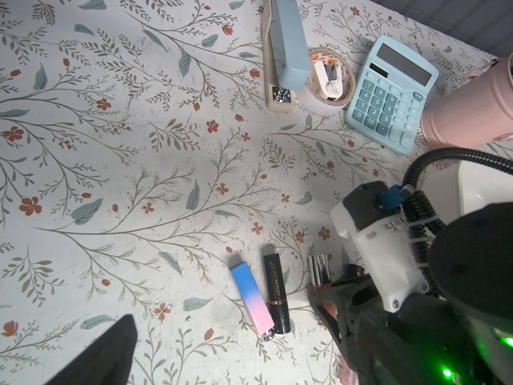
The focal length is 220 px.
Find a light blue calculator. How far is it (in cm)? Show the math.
Pixel: (398, 76)
Endpoints: (375, 140), (408, 47)
Size in pixels = √((408 - 375)² + (140 - 47)²) = 99 px
True size ≈ 15.5 cm
Distance from the camera = focal length · true size / size in pixels = 220 · 15.5 / 99 = 34.4 cm
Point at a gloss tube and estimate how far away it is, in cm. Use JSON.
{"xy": [252, 298], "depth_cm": 23.4}
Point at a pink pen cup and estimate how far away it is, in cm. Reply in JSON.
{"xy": [484, 113], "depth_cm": 30.2}
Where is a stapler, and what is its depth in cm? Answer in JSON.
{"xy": [285, 53], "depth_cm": 26.1}
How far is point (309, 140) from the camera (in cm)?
31.8
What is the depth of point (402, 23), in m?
0.429
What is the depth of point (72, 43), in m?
0.267
